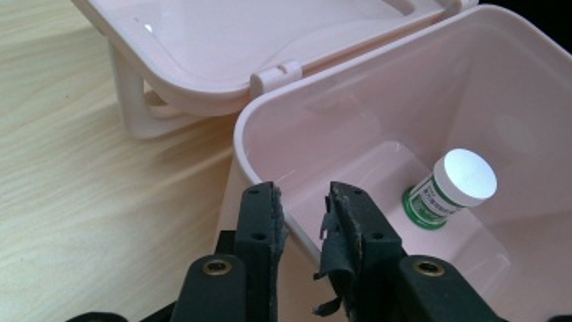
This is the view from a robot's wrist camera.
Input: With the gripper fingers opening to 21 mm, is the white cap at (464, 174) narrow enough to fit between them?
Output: no
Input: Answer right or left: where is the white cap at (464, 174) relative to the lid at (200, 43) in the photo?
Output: right
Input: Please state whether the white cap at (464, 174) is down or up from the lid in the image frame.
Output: down
